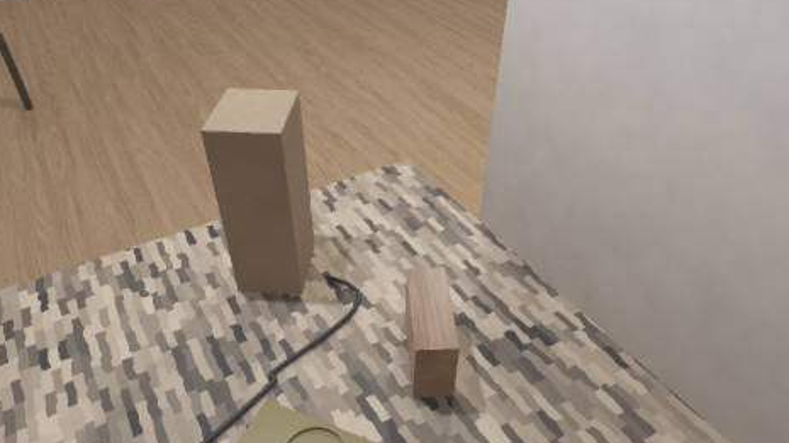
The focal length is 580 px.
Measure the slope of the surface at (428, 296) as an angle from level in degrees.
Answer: 0
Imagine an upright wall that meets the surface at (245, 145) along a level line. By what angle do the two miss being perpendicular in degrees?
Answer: 90
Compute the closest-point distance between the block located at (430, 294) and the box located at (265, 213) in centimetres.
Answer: 12
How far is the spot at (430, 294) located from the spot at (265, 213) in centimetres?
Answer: 18
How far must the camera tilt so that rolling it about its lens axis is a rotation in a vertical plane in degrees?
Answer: 38
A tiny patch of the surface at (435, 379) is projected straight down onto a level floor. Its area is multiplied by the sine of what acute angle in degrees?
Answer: 0
